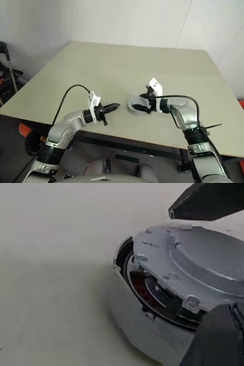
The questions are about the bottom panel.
Find the distance between the motor housing at pixel (142, 327) and the camera.
[a] 852 millimetres
[b] 85 millimetres
[c] 396 millimetres
[d] 184 millimetres
d

I need the actual distance from the motor housing at pixel (142, 327) to the lid at pixel (215, 265), not the on-screen one.
[a] 74 millimetres
[b] 181 millimetres
[c] 47 millimetres
[d] 116 millimetres
c

Compute the depth of the lid at pixel (215, 265) in camera coordinates.
[a] 275 millimetres
[b] 115 millimetres
[c] 178 millimetres
c

How far is pixel (200, 243) to pixel (161, 250)?
[a] 93 millimetres
[b] 23 millimetres
[c] 11 millimetres
[d] 46 millimetres
b

When you look at this picture and think about how far things are from the camera, which would you say is nearer, pixel (42, 356) or pixel (58, 295)?
[a] pixel (42, 356)
[b] pixel (58, 295)
a

